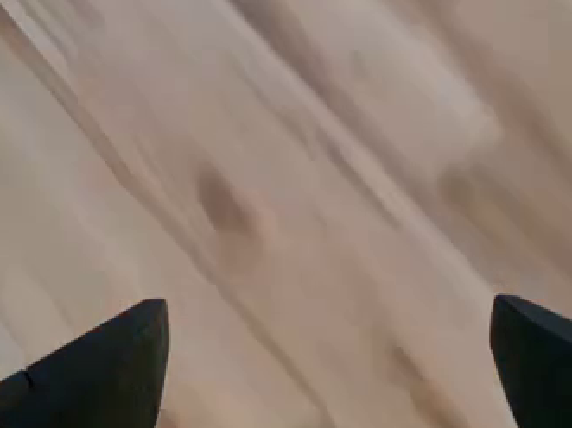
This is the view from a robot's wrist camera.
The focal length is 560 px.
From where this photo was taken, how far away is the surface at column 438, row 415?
9.1 inches.
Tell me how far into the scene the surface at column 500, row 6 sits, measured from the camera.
8.2 inches.
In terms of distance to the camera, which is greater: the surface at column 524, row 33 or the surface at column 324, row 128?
The surface at column 324, row 128.
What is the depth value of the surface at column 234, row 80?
9.9 inches.
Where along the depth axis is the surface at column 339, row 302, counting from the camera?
9.6 inches.
